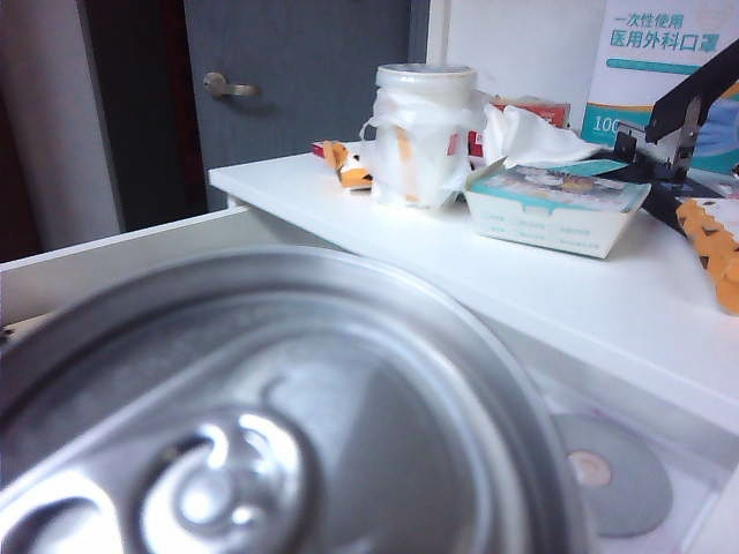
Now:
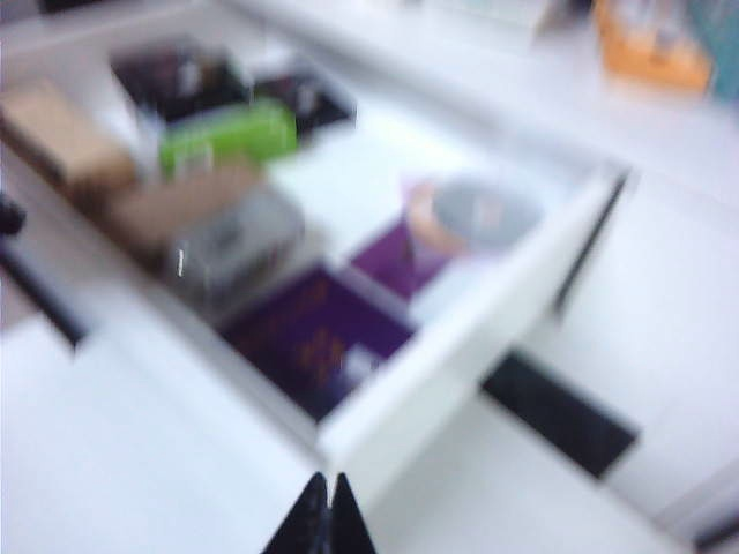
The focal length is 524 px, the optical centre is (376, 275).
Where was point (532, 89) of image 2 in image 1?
[626, 323]
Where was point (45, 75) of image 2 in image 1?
[52, 299]
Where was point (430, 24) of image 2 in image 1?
[482, 242]
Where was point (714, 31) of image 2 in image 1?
out of view
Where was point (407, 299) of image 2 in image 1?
out of view
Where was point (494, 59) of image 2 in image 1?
[567, 282]
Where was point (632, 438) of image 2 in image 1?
out of view
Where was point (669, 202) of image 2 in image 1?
out of view
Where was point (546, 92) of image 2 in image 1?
[647, 328]
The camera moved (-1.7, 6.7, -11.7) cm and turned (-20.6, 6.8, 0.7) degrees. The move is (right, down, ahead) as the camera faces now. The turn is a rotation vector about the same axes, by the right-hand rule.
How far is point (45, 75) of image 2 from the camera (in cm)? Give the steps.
Match in image 1: (52, 299)
Lens distortion: small
With the camera's turn undone = (52, 299) rotated by (20.6, -6.8, -0.7) degrees = (-63, 103)
Disparity in x = -63 − 45 = -108 px
Pixels from centre = -63 − 376 = -439 px
Depth = (focal length × move right − pixels from centre × move ahead) ÷ disparity = (524 × (-1.7) − (-439) × (-11.7)) ÷ (-108) = (-890.8 − 5136.3) ÷ (-108) = -6027.1 ÷ (-108) = 55.8 cm
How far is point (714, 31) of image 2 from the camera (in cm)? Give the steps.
Match in image 1: out of view, so can't triangulate
Depth by eye ≈ 50.7 cm
